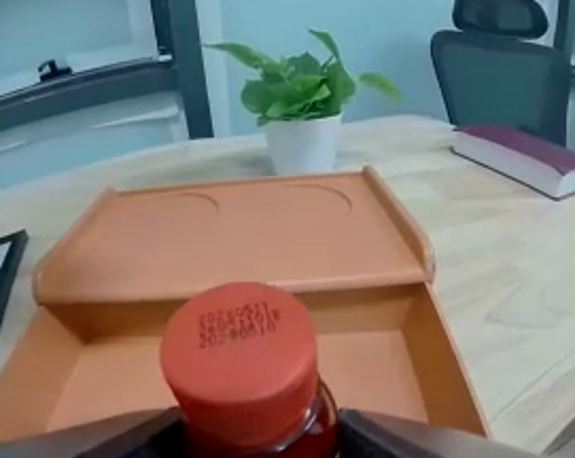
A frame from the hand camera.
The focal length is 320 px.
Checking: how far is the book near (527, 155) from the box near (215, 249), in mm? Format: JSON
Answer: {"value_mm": 484}
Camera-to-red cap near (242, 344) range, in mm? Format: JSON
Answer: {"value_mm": 60}
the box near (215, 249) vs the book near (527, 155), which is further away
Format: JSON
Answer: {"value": "book"}
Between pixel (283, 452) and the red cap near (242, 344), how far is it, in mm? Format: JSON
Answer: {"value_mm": 39}
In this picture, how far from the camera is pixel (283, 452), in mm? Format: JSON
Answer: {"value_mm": 73}
